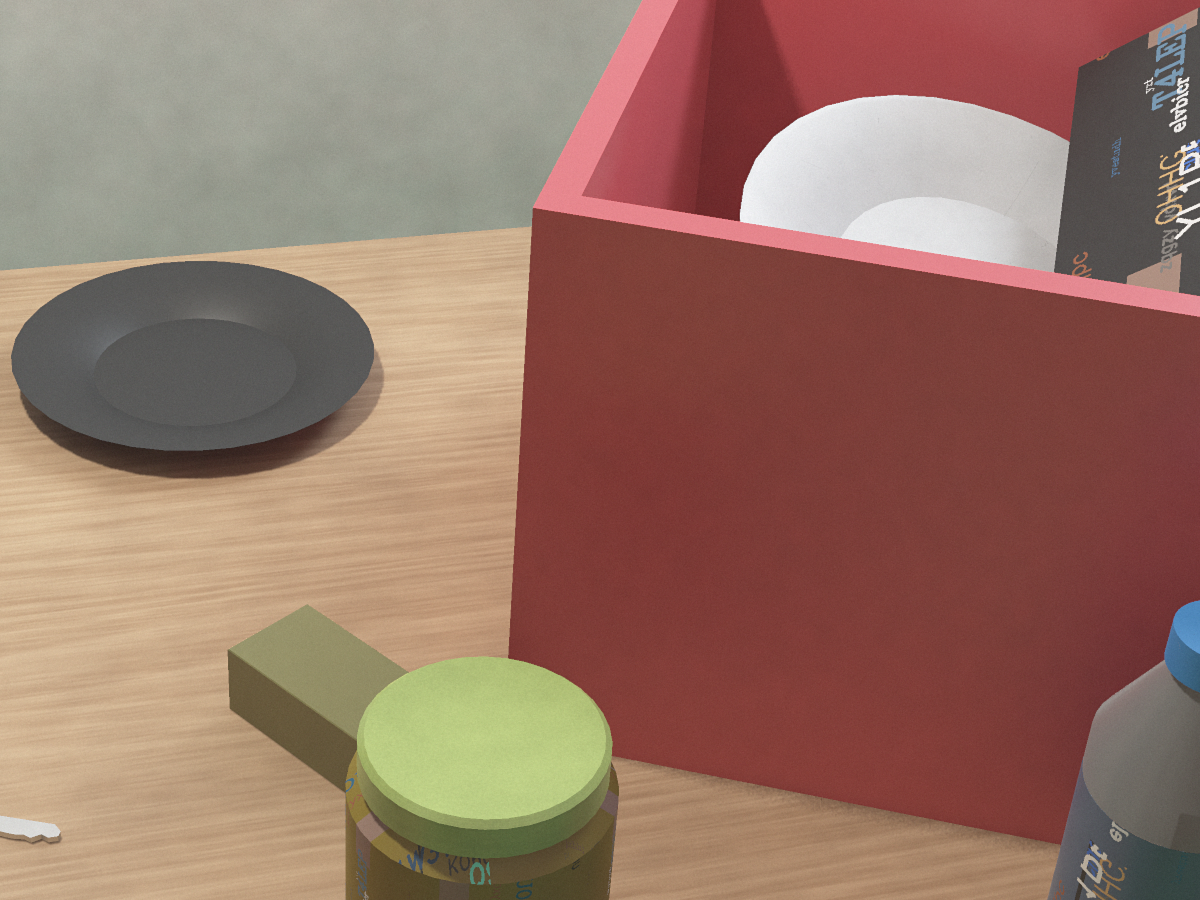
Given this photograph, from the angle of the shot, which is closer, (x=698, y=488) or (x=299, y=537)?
(x=698, y=488)

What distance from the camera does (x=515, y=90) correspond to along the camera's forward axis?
133.2 cm

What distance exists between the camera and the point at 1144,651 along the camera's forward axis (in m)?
0.740

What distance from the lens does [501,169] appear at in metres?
1.359

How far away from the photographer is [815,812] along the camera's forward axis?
2.620ft

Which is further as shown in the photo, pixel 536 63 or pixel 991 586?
pixel 536 63

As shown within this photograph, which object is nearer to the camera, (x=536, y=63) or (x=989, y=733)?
(x=989, y=733)

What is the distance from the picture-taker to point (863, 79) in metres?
0.960

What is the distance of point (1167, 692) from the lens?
0.662 metres

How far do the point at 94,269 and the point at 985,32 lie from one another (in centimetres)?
44.1

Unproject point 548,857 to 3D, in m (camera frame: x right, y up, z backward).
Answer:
(-0.015, -0.115, -0.629)

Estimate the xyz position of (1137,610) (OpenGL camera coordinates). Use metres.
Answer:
(0.177, -0.053, -0.731)

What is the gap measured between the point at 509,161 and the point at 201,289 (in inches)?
13.80

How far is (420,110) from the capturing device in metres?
1.321

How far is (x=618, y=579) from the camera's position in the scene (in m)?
0.771

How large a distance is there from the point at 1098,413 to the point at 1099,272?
13.0 centimetres

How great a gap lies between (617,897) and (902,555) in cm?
15.2
